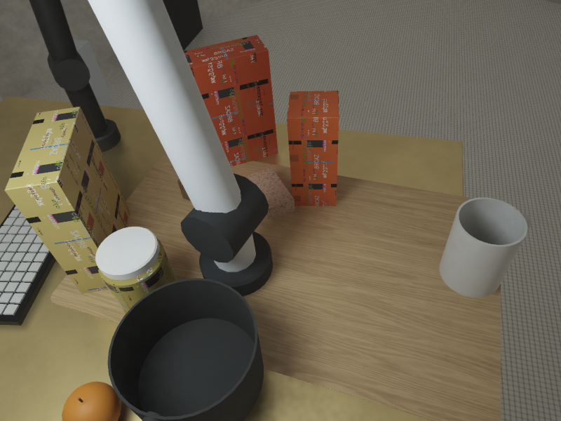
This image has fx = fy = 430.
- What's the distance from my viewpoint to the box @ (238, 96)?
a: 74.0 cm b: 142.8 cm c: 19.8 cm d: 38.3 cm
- a
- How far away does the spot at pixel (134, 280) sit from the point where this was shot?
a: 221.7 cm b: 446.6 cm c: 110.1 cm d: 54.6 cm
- d
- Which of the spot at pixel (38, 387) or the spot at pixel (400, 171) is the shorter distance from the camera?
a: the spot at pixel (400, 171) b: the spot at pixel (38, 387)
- b
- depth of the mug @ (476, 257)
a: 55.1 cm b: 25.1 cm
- a
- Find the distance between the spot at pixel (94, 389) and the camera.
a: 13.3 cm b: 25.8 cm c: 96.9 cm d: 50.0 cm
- d
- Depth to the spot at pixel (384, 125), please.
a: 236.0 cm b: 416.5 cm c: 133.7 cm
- a
